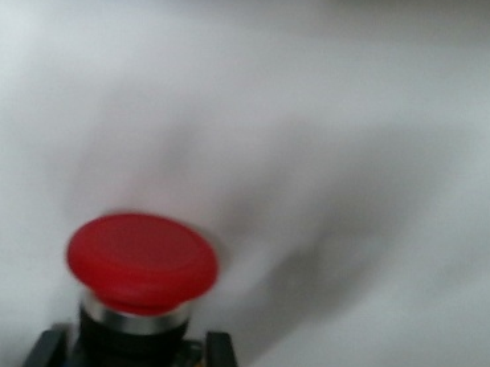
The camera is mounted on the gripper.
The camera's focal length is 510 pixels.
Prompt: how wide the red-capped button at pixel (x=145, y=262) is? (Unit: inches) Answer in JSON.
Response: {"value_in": 1.5}

